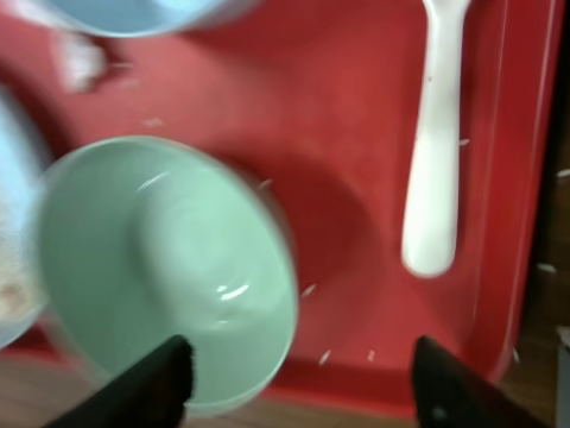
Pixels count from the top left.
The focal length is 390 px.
**From where this photo was taken, how far away is the surface at x=81, y=52? Use a full sentence.**
From the lens, the surface at x=81, y=52 is about 17.9 centimetres away.

**From where this photo was taken, how far away is the surface at x=5, y=225? Use a full sentence.**
From the lens, the surface at x=5, y=225 is about 22.3 centimetres away.

**From where this photo was taken, how far away is the surface at x=154, y=209? Use a full sentence.**
From the lens, the surface at x=154, y=209 is about 19.6 centimetres away.

**From where this photo was taken, how far away is the surface at x=207, y=200? Use a full sentence.**
From the lens, the surface at x=207, y=200 is about 19.0 centimetres away.

**From where this photo was taken, how far away is the surface at x=519, y=384? Use a full sentence.**
From the lens, the surface at x=519, y=384 is about 17.6 centimetres away.

**From where this photo was taken, how far away is the surface at x=4, y=290? Use a full sentence.**
From the lens, the surface at x=4, y=290 is about 23.7 centimetres away.

**Does the surface at x=543, y=73 sit beyond the 8 centimetres mark from the camera? Reply YES or NO.**
YES

